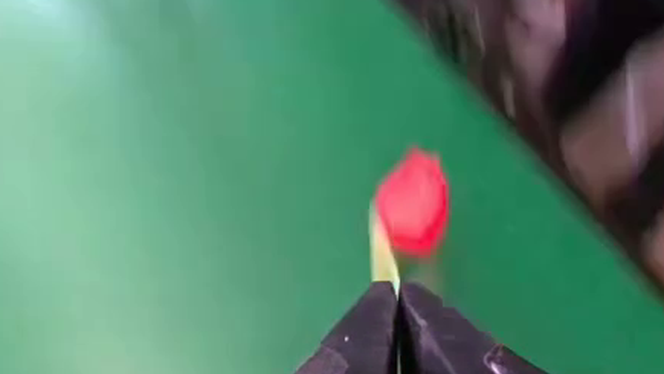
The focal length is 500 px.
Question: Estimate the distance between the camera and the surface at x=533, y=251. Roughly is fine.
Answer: 12 inches.

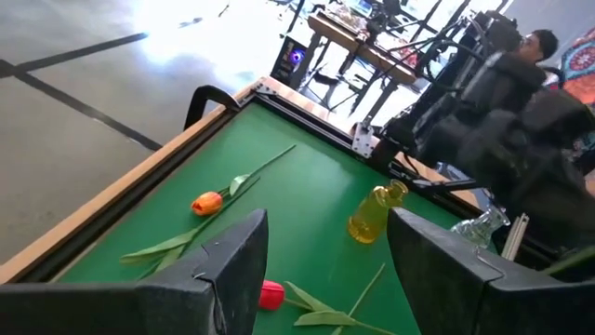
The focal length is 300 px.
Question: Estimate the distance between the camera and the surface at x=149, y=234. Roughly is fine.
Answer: 15 inches.

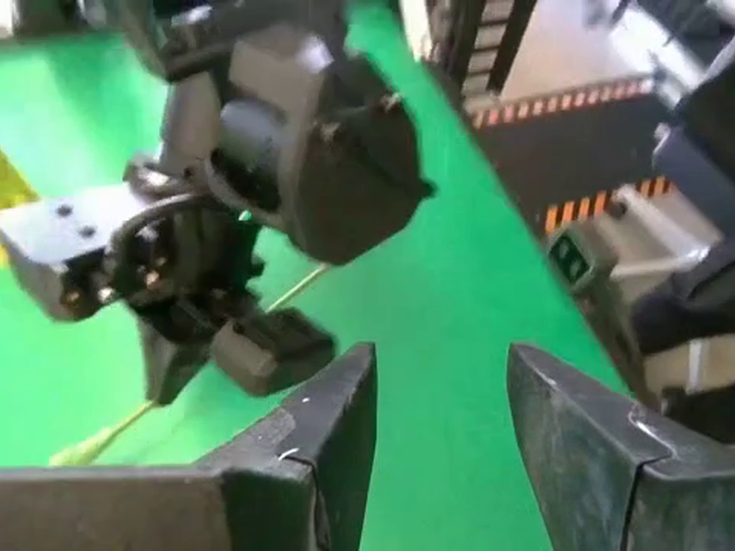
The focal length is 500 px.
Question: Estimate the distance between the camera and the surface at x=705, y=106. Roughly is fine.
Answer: 39 inches.

